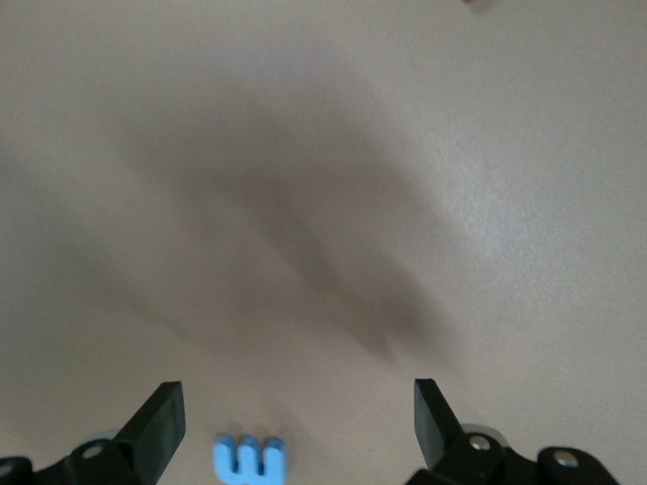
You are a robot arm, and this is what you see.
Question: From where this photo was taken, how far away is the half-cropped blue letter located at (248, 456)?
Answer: The camera is 19.7 cm from the half-cropped blue letter located at (248, 456).

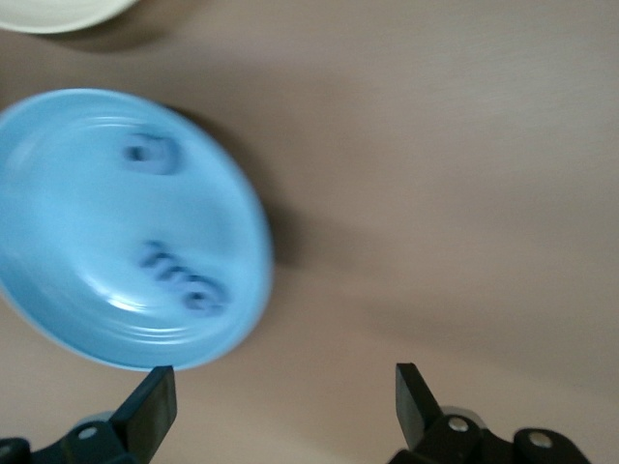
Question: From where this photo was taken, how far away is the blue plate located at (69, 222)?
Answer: The camera is 25.7 cm from the blue plate located at (69, 222).

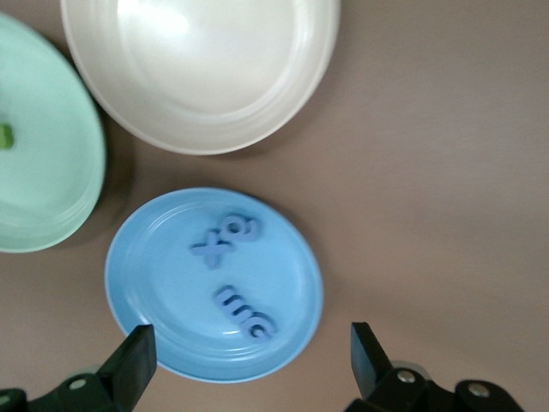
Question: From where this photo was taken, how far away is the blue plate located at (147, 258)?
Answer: The camera is 30.6 cm from the blue plate located at (147, 258).

